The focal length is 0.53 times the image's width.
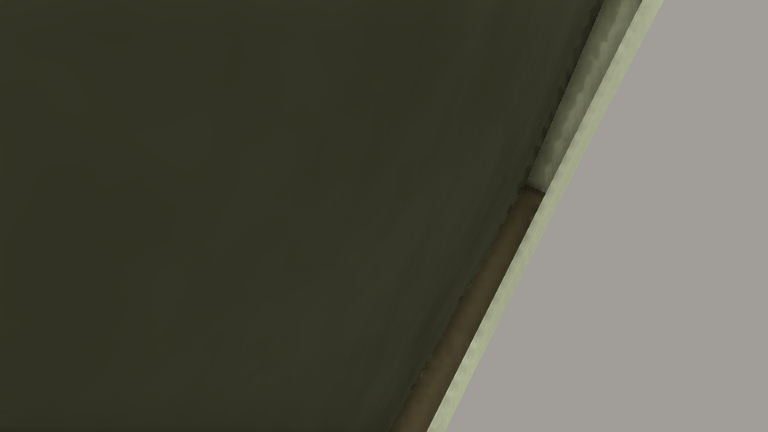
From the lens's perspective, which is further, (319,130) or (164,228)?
(319,130)

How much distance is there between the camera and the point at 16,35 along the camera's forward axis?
0.080 meters

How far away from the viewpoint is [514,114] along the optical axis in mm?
685

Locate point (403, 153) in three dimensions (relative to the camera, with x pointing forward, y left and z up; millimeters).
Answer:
(298, -14, 45)

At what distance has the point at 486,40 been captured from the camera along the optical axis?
0.357 metres

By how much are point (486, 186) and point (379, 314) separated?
40.5 centimetres

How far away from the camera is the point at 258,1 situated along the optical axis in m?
0.126

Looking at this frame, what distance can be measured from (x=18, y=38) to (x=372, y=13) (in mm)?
135

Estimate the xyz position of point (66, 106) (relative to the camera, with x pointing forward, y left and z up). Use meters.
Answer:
(0.093, 0.071, 0.024)

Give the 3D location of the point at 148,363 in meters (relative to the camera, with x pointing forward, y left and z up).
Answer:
(0.155, 0.088, -0.055)

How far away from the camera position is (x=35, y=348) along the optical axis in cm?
11.2

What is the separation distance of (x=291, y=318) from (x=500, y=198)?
3.172ft

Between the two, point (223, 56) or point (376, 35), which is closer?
point (223, 56)

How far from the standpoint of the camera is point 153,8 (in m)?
0.100

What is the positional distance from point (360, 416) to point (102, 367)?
1.937 ft

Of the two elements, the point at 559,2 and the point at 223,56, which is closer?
the point at 223,56

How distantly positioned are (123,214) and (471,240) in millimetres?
885

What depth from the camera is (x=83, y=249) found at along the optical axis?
111 mm

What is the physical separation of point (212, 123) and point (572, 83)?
161.0 centimetres

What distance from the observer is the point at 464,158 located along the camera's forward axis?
1.610 ft

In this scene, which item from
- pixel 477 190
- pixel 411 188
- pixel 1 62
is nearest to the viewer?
pixel 1 62

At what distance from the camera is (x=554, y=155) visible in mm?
1742

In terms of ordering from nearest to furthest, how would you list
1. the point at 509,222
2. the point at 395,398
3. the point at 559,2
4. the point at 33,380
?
1. the point at 33,380
2. the point at 559,2
3. the point at 395,398
4. the point at 509,222
